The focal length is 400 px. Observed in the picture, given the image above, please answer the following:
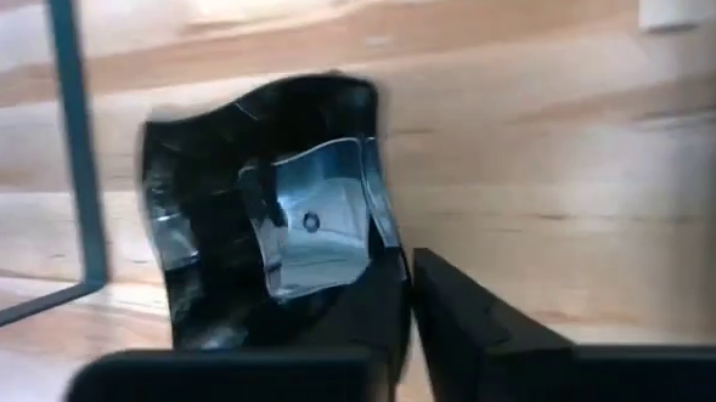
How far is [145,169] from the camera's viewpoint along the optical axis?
16.6cm

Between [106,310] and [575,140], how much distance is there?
22.0cm

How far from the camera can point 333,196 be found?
135 millimetres

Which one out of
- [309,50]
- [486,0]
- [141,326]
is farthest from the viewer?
[141,326]

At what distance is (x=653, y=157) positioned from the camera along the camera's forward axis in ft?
0.367

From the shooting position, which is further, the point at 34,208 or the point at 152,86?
the point at 34,208

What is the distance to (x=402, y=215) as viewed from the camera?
141 millimetres

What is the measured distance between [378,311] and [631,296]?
0.097 meters

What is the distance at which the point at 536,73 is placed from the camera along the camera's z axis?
120 millimetres

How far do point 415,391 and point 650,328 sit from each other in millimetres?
83

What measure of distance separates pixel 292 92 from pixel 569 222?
10.3cm

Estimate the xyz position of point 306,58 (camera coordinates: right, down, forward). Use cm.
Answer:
(-1.9, -5.2, 14.4)

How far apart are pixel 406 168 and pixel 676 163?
0.081m

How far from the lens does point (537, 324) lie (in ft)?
0.207

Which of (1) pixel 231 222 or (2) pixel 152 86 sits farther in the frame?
(2) pixel 152 86

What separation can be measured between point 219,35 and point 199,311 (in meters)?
0.107

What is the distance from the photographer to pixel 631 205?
0.379ft

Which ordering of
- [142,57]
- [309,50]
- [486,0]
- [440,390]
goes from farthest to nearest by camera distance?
[142,57], [309,50], [486,0], [440,390]

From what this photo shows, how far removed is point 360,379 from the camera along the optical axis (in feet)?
0.116

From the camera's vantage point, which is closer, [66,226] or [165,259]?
[165,259]

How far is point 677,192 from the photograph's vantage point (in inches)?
4.38

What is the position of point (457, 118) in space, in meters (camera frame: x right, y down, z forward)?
(0.033, -0.028, 0.130)

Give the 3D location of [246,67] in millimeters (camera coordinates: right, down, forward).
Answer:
(-43, -52, 153)
